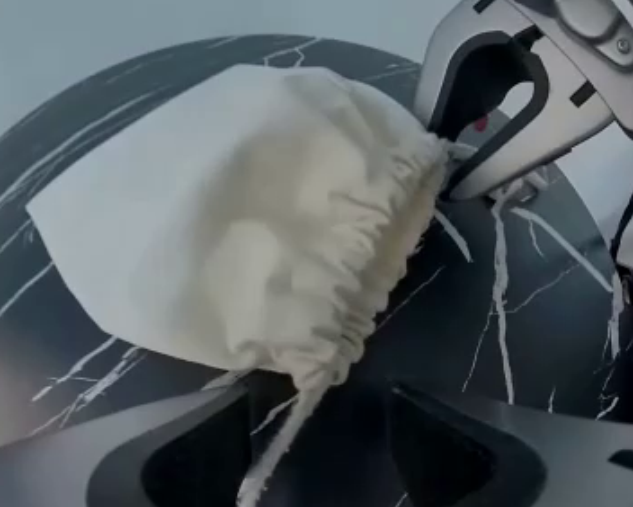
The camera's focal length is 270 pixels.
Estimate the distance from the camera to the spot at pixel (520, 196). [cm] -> 18.5cm
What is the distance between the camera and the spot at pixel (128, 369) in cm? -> 11.7cm
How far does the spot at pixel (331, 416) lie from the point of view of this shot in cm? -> 11.0cm
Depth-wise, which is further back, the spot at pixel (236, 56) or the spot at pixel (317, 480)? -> the spot at pixel (236, 56)
